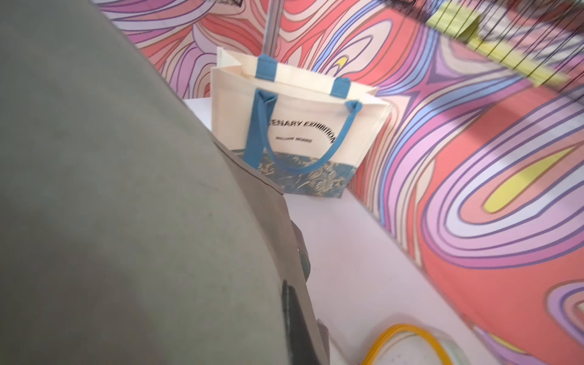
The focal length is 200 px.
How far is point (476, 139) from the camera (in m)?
0.377
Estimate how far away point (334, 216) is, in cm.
52.3
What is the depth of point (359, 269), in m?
0.448
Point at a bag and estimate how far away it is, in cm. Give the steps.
Pixel: (301, 122)
Edges: (211, 105), (368, 149)
Size in pixels = sqrt((368 - 211)^2 + (149 - 105)^2) = 163 px
True size: about 34.3 cm
Depth = focal length * true size / size in pixels = 200 * 34.3 / 163 = 42.1 cm
